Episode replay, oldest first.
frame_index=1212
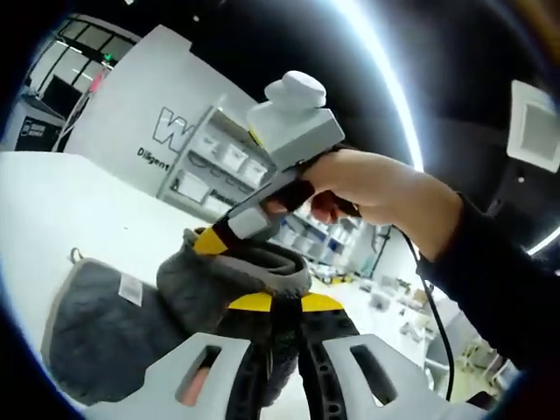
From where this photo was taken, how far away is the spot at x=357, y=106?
~2.354 m

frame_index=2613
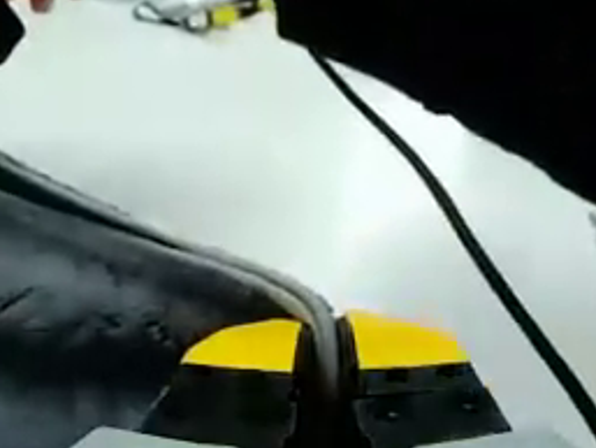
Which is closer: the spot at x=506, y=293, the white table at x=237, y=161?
The spot at x=506, y=293

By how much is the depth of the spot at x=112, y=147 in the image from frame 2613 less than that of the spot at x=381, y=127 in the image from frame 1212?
2.175 m

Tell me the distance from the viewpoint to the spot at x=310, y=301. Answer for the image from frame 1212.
~0.091 m

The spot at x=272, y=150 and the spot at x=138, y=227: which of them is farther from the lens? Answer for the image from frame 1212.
The spot at x=138, y=227

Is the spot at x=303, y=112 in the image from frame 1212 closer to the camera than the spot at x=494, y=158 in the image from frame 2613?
Yes

